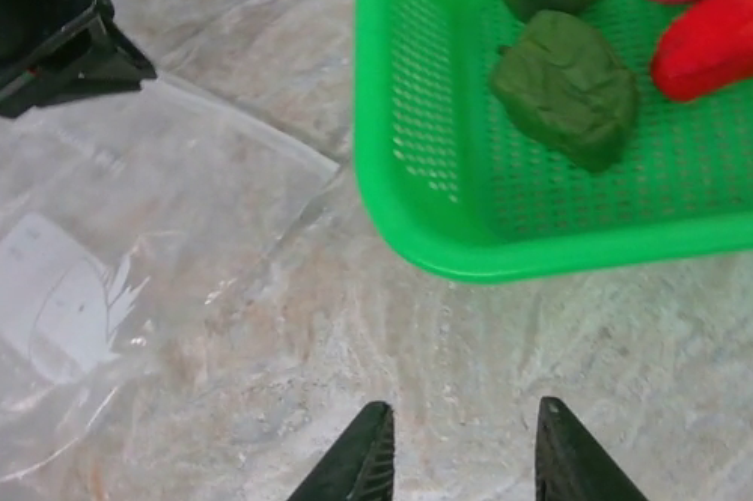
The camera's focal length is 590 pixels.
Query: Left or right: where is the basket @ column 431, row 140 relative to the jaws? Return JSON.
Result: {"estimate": "left"}
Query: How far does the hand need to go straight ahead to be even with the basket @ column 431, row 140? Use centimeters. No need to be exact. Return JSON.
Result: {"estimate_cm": 24}
